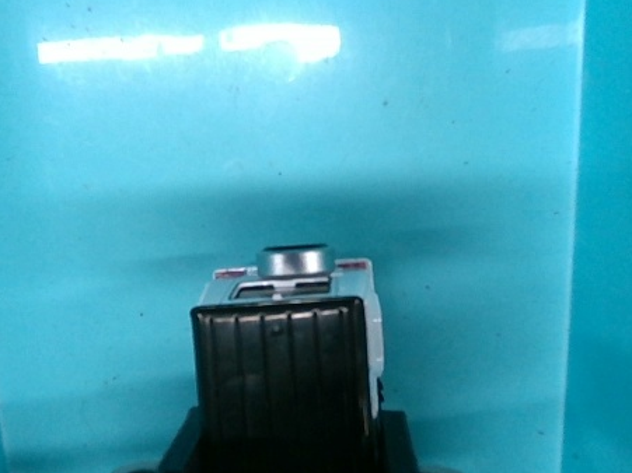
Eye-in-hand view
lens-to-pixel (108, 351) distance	20 cm.
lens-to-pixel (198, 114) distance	18 cm.
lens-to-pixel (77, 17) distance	18 cm.
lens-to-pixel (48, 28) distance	18 cm.
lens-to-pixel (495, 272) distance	20 cm.
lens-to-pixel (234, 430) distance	13 cm.
